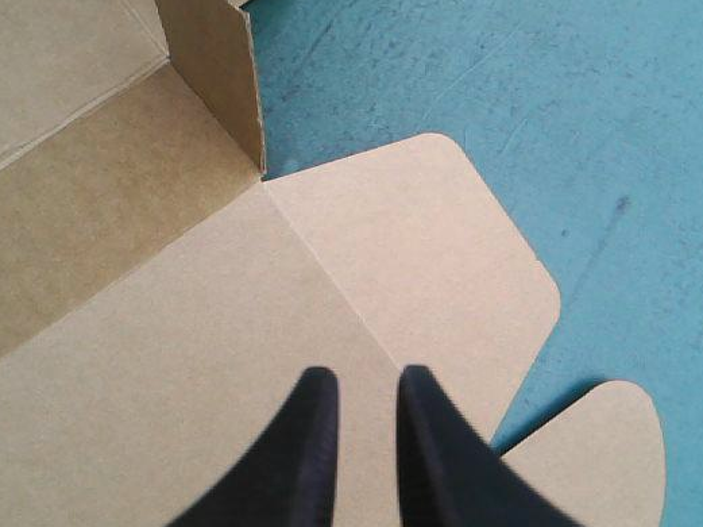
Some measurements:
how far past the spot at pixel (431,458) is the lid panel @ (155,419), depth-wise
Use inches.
9.1

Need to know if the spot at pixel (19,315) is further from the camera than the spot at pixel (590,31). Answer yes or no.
no

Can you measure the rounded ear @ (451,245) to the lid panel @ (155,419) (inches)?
6.8

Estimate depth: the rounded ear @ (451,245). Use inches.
14.2

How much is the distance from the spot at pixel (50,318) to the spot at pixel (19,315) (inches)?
0.6

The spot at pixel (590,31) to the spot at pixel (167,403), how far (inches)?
12.1

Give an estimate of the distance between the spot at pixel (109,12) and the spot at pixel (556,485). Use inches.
13.6

